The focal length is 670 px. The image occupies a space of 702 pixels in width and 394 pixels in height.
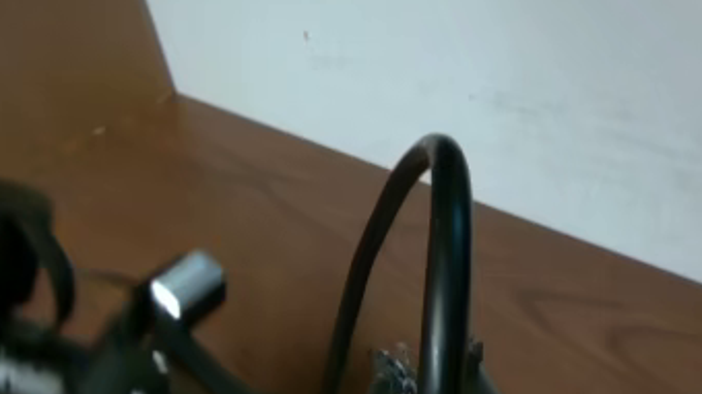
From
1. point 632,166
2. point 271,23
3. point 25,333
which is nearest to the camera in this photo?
point 25,333

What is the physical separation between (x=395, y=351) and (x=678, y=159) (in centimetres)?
31.3

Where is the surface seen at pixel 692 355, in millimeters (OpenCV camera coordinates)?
(303, 141, 572)

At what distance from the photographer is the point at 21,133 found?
0.963 metres

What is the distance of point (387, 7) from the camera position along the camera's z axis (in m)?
0.714

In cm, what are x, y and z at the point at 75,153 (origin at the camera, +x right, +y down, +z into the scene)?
(-39.9, -6.4, 101.5)

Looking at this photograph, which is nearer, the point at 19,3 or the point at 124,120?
the point at 19,3

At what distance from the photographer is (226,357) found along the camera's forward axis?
66.1 centimetres

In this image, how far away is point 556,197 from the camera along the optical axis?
69.7 cm

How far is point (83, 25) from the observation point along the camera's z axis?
3.174 feet

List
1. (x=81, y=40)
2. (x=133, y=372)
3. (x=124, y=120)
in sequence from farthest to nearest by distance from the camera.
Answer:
(x=124, y=120), (x=81, y=40), (x=133, y=372)

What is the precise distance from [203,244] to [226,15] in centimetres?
32.4

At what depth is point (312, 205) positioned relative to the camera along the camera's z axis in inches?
32.76

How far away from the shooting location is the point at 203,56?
1.013m

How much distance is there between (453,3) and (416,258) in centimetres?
27.1

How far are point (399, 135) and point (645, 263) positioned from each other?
318 mm

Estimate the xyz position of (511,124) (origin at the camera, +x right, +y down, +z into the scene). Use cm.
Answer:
(16.8, -7.6, 68.6)

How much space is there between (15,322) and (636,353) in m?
0.488

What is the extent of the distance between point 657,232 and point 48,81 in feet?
2.676

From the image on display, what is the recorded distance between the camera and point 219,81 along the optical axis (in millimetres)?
1023

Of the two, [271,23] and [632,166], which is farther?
[271,23]

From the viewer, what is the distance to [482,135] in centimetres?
72.1

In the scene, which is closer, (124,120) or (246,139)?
(246,139)
